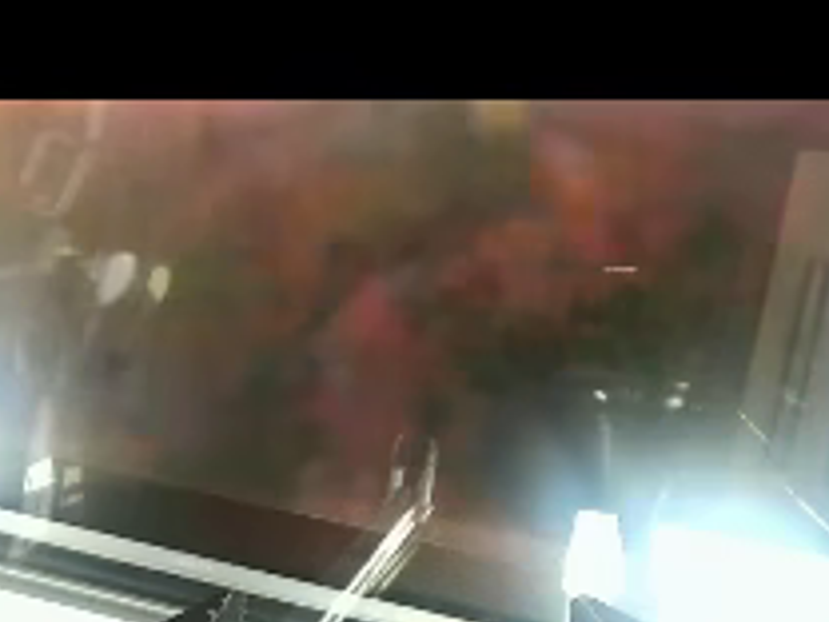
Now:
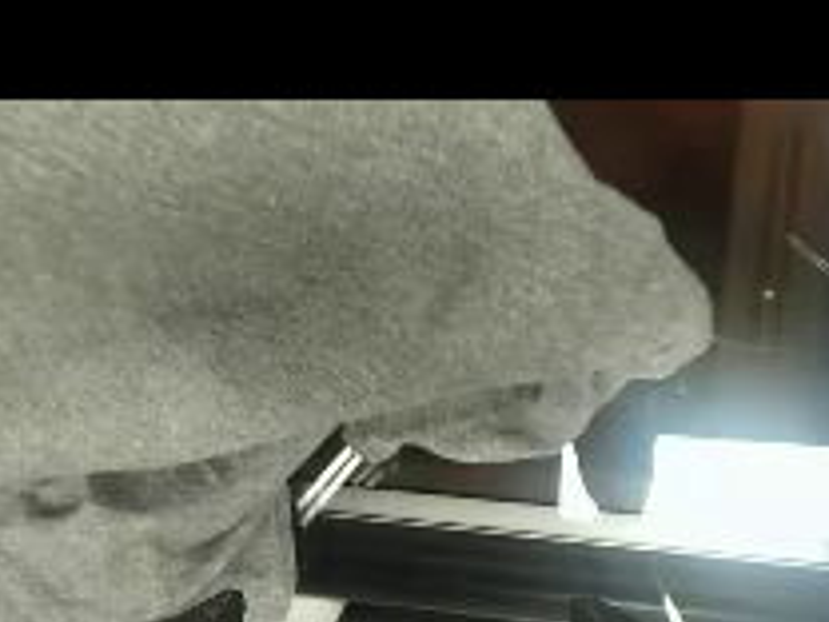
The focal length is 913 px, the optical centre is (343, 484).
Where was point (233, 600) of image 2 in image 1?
on the gripper
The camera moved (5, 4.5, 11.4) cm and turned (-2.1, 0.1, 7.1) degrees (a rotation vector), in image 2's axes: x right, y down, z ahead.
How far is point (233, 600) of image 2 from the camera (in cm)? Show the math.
Same point in image 1: it moves with the camera, so can't triangulate
Depth ≈ 16.2 cm
